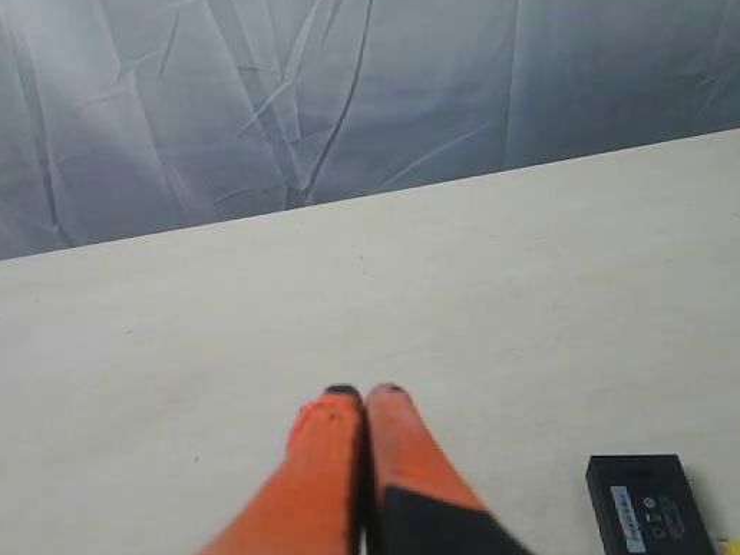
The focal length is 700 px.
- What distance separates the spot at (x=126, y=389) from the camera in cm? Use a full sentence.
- In this image, the depth of the spot at (x=126, y=389) is roughly 53.4 cm.
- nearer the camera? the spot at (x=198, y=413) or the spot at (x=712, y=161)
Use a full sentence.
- Of the spot at (x=712, y=161) and the spot at (x=198, y=413), the one nearer the lens is the spot at (x=198, y=413).
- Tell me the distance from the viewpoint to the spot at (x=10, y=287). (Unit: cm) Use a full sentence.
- The spot at (x=10, y=287) is at a depth of 62.4 cm.
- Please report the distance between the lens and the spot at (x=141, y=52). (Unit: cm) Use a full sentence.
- The distance between the lens and the spot at (x=141, y=52) is 69.6 cm.
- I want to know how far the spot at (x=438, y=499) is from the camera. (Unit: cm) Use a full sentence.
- The depth of the spot at (x=438, y=499) is 8.3 cm.
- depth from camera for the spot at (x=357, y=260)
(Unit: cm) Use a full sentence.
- The camera's distance to the spot at (x=357, y=260) comes out to 63.7 cm.
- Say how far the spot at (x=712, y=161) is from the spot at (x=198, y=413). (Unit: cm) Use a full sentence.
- Measured in 3D, the distance from the spot at (x=712, y=161) to the spot at (x=198, y=413) is 57.1 cm.
